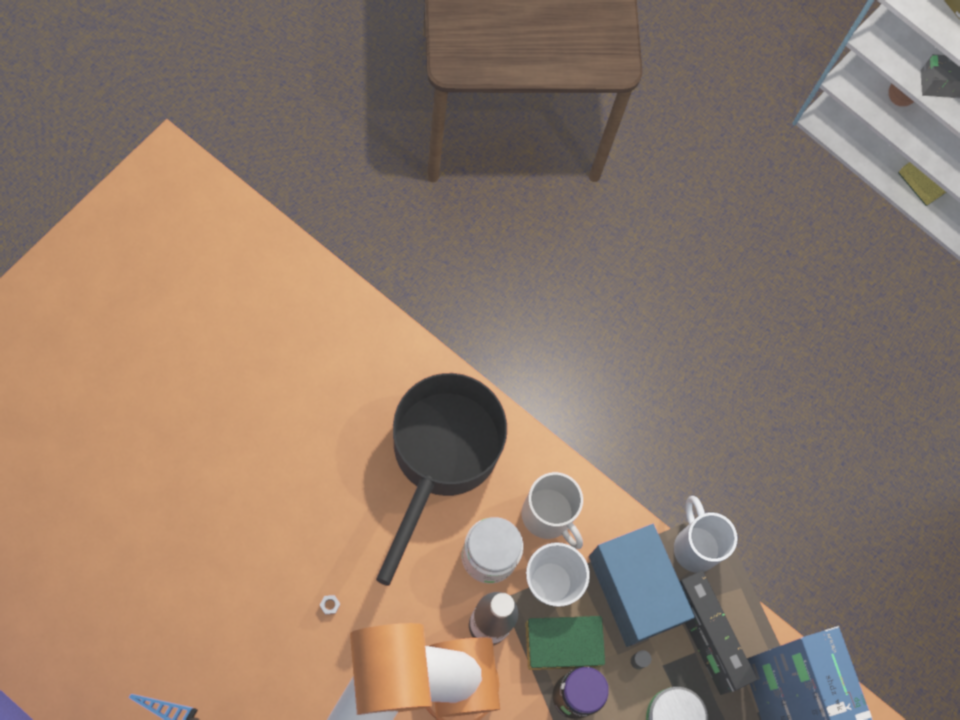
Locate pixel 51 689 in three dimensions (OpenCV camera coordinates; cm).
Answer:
(-61.2, 47.0, 194.5)

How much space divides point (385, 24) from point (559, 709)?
1.896m

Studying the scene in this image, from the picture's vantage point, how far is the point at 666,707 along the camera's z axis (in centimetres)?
196.7

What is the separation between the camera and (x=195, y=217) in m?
2.182

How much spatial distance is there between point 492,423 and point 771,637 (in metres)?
0.529

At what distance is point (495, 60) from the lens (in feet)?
9.046

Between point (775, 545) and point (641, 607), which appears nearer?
point (641, 607)

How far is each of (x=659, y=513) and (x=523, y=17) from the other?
3.587 ft

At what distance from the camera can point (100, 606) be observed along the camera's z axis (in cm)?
198.6

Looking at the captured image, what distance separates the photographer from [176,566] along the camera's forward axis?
79.19 inches

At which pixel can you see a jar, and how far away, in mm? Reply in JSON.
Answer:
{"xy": [492, 550], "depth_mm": 1949}

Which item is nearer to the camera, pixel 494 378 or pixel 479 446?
pixel 479 446

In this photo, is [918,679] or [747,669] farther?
[918,679]

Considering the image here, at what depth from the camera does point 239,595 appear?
200.5 cm

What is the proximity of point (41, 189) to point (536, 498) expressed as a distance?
1.597m

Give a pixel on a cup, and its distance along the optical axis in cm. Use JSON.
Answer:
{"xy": [557, 574], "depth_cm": 204.6}

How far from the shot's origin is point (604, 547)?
6.455ft

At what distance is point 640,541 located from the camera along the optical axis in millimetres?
1974

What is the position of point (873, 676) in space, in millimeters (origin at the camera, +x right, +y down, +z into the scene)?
(836, 672, 2893)
